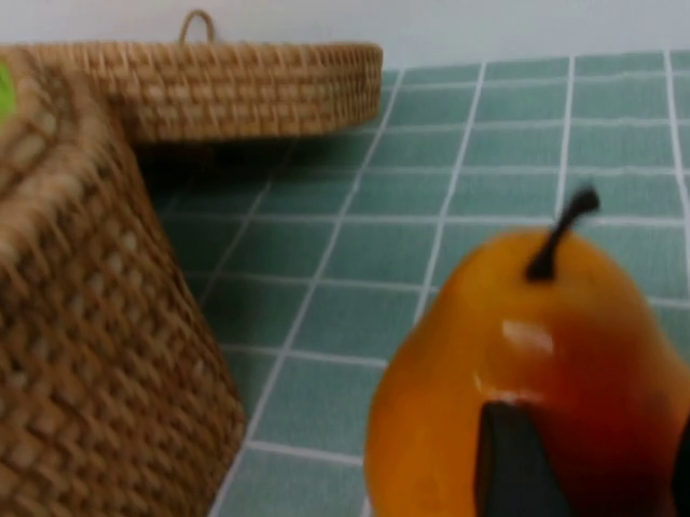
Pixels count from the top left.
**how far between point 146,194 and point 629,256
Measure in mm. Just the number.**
185

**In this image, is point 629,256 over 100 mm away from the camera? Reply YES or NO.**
YES

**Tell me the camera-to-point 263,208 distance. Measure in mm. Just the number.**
332

